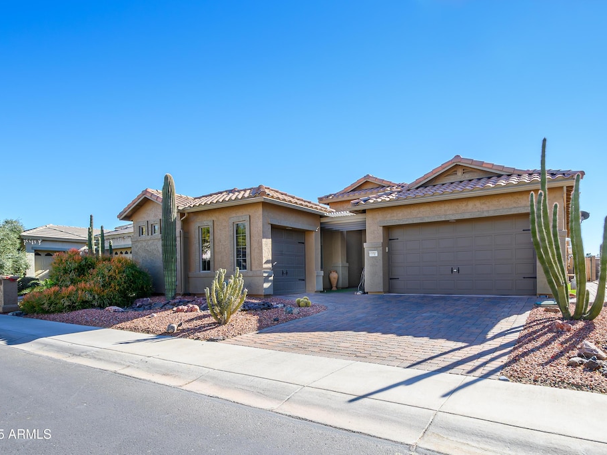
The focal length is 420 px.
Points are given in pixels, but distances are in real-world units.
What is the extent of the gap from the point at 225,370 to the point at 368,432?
112 inches

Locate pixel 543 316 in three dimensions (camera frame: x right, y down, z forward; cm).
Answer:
(504, 188, 872)

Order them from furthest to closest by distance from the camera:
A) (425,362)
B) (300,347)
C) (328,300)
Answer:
(328,300)
(300,347)
(425,362)

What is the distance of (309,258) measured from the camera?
56.6ft

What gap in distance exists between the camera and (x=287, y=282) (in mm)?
15931

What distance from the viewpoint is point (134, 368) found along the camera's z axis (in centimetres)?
694

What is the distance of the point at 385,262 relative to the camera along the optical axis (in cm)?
1489

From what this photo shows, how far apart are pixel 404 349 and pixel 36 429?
5111mm

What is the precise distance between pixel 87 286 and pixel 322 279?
341 inches

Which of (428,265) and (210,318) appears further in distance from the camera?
(428,265)

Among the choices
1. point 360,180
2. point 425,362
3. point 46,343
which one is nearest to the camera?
point 425,362

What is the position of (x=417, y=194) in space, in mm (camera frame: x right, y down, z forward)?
(3786, -1082, 13910)

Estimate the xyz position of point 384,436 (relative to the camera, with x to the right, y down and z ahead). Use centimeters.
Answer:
(78, 202, 407)

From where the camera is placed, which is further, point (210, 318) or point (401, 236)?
point (401, 236)

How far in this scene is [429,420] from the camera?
4264 mm

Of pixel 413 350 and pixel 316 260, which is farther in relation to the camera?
pixel 316 260

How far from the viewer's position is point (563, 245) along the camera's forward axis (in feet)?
40.0

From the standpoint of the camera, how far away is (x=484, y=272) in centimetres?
1306

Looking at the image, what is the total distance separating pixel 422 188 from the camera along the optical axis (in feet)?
49.7

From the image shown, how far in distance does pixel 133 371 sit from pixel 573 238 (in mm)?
8155

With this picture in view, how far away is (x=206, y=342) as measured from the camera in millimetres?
8412

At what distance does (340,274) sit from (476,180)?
7.44m

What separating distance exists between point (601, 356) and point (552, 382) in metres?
1.25
